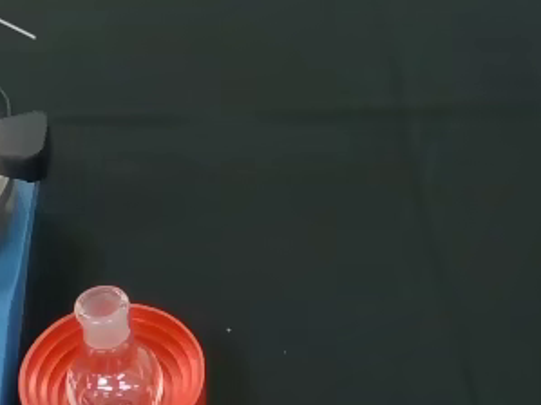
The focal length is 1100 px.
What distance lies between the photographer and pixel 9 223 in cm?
62.3

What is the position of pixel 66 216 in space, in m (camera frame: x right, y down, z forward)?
(-0.133, 0.009, 0.716)

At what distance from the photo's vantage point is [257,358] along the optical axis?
24.94 inches

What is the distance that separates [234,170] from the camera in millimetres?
754

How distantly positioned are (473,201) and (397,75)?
0.147m

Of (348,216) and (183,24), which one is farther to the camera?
(183,24)

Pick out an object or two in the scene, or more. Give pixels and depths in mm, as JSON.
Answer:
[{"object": "flask", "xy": [107, 378], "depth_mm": 552}]

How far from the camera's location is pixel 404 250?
70.2cm

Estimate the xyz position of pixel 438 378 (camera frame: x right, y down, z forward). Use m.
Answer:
(0.094, 0.099, 0.629)

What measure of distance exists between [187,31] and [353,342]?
0.340 metres

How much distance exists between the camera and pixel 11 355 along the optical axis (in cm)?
56.7

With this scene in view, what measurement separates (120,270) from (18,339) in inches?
4.25

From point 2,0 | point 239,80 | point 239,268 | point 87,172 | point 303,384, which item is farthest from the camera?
point 2,0

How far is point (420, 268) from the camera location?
0.691 m

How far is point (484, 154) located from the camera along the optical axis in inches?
30.53

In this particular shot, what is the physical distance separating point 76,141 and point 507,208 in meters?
0.298

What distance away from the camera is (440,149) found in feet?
2.550

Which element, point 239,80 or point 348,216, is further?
point 239,80
